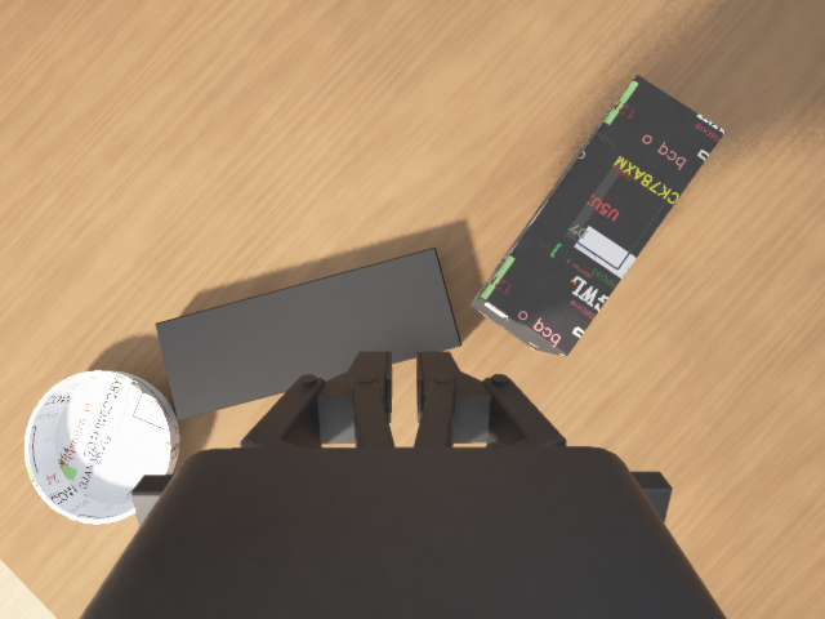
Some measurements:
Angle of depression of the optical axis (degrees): 86 degrees
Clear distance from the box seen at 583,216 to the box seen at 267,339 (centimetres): 1 cm
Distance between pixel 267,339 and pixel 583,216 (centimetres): 14 cm
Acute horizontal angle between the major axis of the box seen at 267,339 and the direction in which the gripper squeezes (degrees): 15 degrees
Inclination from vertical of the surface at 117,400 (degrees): 90 degrees
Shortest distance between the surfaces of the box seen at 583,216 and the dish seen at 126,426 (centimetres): 15 cm
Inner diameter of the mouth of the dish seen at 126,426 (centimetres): 7 cm
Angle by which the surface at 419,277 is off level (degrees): 0 degrees
